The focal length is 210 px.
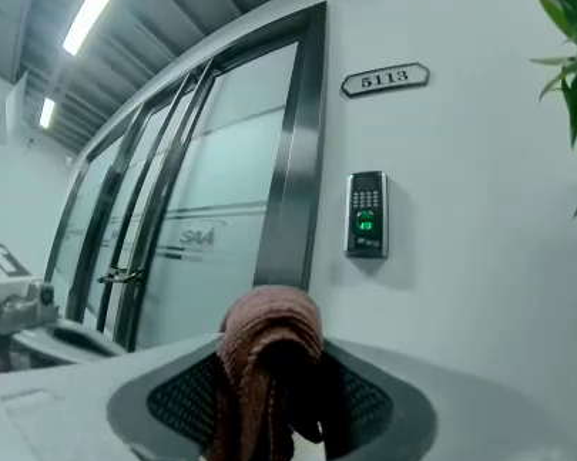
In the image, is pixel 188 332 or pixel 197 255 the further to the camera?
pixel 197 255

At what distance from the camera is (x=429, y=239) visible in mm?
389

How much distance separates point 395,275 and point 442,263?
3.67 inches

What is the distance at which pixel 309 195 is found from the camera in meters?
0.499

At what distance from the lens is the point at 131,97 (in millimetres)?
2385

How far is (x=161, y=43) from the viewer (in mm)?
1641

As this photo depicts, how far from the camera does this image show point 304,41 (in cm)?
89.3

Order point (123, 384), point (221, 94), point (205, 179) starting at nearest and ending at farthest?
point (123, 384) < point (205, 179) < point (221, 94)

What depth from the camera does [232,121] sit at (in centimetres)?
91.8

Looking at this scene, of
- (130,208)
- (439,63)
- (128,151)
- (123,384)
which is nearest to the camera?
(123,384)

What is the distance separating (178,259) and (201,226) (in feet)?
0.532

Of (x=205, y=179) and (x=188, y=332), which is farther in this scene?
(x=205, y=179)

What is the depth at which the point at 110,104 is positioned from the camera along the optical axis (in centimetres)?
246.1

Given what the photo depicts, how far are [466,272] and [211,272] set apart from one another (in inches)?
26.74

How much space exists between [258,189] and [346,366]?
0.666 metres

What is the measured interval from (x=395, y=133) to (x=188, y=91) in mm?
1425

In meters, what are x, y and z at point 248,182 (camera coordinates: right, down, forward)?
(-0.139, -0.168, 0.733)

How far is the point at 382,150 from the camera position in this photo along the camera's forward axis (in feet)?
1.618

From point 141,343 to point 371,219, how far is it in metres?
0.972

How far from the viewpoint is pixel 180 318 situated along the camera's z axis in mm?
676

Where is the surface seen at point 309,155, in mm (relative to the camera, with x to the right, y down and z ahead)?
(57, -193, 538)

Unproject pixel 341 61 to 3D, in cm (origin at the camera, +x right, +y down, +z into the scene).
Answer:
(20.2, -61.6, 66.1)

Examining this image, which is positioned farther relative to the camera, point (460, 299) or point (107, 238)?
point (107, 238)
